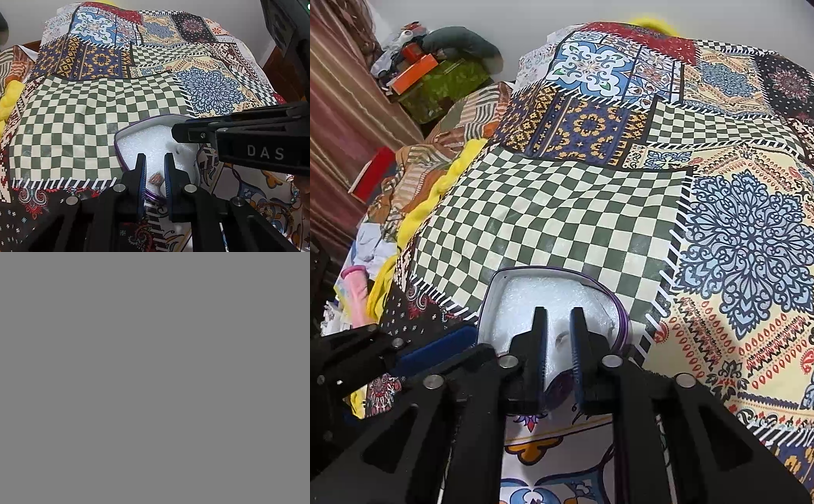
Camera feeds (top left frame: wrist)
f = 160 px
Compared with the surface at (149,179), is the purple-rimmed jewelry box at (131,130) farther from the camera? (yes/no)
yes
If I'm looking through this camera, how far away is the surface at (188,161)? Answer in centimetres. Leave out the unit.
15.3
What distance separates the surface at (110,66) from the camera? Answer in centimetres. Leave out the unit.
30.4
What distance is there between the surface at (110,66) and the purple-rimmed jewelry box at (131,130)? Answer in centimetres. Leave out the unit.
19.8
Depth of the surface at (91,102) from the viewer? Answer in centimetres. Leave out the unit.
20.7
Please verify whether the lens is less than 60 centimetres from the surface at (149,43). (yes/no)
yes
